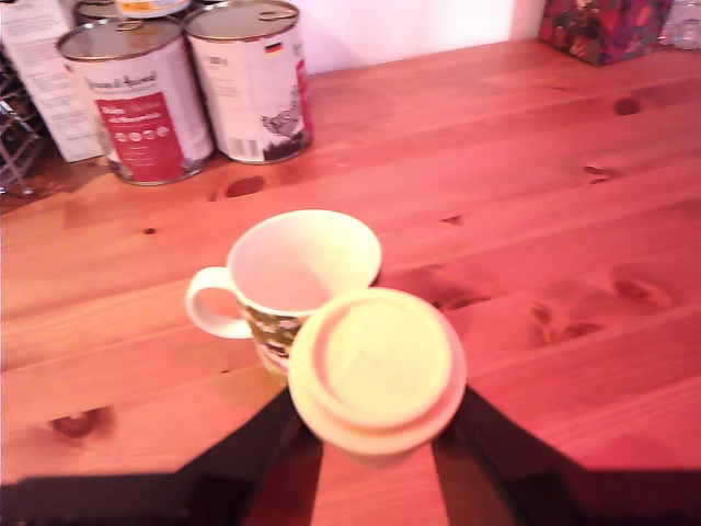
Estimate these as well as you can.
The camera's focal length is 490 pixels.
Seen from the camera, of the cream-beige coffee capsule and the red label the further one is the red label.
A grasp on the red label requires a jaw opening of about 2.1 inches.
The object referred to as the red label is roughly 3.0 inches long.
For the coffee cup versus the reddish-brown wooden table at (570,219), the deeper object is the reddish-brown wooden table.
